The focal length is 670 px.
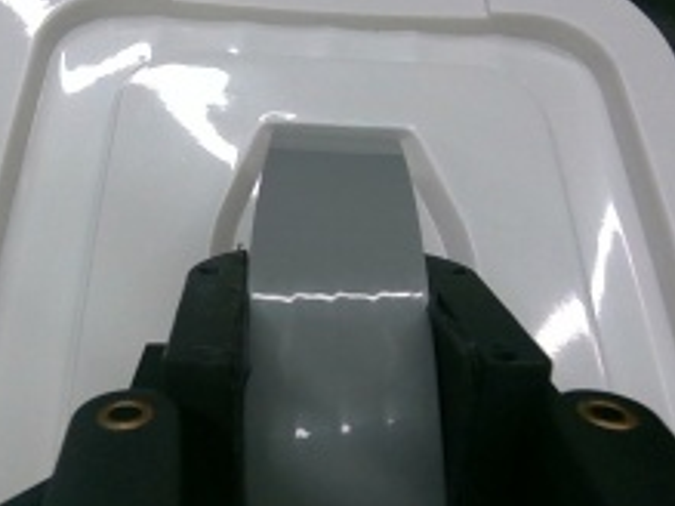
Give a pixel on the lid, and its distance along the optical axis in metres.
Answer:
[44,248], 0.123 metres

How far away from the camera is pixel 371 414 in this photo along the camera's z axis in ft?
0.267

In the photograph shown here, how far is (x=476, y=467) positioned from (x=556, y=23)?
128mm

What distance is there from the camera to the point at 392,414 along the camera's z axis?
82 millimetres

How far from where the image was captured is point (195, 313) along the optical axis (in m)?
0.082

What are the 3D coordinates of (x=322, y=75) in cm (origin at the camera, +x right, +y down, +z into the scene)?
(-0.4, -4.2, 16.1)

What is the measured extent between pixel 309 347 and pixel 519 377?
0.025 metres

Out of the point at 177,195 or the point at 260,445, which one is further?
the point at 177,195

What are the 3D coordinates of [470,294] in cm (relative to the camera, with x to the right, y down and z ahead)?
(1.7, 0.6, 9.0)

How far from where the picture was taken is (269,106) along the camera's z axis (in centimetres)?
15.3

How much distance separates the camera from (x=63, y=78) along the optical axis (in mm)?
151

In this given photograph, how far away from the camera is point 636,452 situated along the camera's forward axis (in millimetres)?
67

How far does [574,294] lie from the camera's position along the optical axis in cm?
13.7

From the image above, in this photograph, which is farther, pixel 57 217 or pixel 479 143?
pixel 479 143

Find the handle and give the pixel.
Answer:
[340,310]

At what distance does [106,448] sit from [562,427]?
0.149 ft

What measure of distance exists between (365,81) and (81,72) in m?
0.067

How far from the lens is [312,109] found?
0.507ft

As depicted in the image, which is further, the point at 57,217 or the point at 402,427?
the point at 57,217
